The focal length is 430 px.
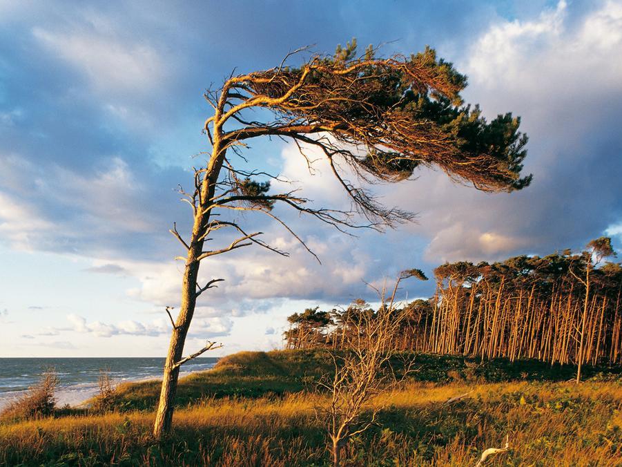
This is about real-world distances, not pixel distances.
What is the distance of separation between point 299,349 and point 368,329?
2606 cm

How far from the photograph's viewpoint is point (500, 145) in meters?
8.90

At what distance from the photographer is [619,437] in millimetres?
8435

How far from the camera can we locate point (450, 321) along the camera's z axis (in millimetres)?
48339

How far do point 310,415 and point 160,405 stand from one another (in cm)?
347

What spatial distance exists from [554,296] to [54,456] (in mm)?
47768

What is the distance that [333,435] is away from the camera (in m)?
5.64

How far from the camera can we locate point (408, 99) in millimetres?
8687

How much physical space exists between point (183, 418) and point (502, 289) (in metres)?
45.7

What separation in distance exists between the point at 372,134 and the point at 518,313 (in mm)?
43557

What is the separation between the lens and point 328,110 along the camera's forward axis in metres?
8.11

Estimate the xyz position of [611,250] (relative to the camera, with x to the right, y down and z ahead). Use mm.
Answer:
(18664, 1038, 27218)

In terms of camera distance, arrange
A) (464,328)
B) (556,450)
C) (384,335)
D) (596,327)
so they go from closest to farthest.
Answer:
(384,335)
(556,450)
(596,327)
(464,328)

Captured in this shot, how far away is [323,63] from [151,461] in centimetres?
736

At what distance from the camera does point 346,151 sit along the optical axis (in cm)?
881

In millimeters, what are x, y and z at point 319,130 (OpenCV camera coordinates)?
(159, -2033, 8445)

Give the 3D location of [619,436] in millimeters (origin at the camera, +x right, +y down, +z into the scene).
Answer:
(6004, 3943, 8546)

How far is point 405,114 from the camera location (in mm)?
7946

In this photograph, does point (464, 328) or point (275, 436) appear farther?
point (464, 328)

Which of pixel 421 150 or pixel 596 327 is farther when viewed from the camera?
pixel 596 327

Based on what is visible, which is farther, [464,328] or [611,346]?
[464,328]

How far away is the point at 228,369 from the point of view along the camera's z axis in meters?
24.2

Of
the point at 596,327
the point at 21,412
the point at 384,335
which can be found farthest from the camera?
the point at 596,327
